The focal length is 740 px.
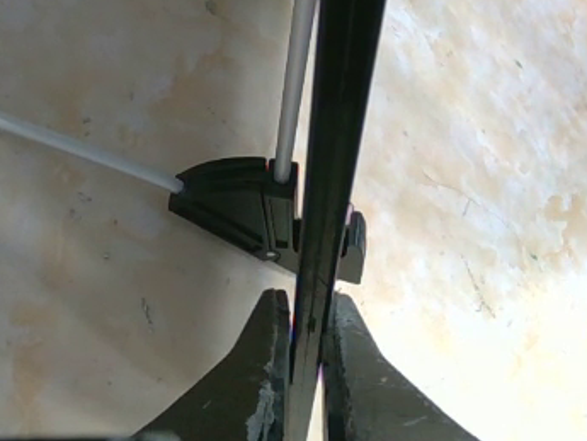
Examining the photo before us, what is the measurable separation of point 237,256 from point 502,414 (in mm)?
140

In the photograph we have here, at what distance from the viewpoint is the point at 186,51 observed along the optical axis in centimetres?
27.9

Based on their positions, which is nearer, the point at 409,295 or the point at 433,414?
the point at 433,414

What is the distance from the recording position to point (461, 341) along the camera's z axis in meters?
0.31

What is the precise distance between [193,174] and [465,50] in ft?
0.85

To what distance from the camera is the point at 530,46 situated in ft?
1.63

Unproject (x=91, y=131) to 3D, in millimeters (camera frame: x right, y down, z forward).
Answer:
(-65, -28, 237)

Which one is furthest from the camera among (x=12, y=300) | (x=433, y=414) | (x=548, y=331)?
(x=548, y=331)

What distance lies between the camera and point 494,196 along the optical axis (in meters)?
0.38

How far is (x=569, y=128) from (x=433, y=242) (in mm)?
203

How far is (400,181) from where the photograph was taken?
0.34m

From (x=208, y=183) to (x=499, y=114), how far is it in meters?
0.25

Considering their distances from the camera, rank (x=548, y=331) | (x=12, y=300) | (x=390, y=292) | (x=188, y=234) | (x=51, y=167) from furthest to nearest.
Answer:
(x=548, y=331) > (x=390, y=292) > (x=188, y=234) > (x=51, y=167) > (x=12, y=300)

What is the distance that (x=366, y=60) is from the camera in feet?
0.24

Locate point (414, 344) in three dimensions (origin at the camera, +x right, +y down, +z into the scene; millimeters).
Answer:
(49, 50, 294)

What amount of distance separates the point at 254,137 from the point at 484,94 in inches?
7.52

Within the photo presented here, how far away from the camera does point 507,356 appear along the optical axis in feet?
1.08

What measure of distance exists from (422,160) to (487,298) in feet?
0.24

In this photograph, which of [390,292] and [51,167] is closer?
[51,167]

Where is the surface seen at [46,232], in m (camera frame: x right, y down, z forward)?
(-0.071, 0.003, 0.213)

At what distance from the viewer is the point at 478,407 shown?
30.2 centimetres

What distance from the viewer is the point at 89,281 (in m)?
0.22

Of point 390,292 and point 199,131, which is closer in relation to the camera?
point 199,131
